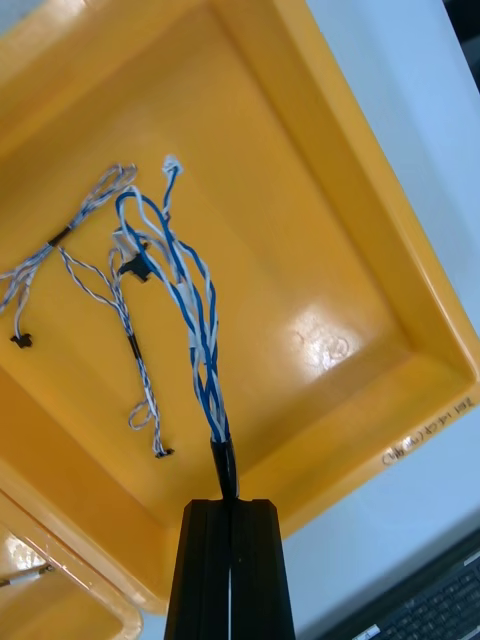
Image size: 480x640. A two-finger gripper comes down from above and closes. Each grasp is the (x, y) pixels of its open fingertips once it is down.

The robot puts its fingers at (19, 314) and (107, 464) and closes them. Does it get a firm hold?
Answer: No

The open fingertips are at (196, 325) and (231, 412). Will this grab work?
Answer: Yes

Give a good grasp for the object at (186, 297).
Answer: [[155, 284], [200, 408]]

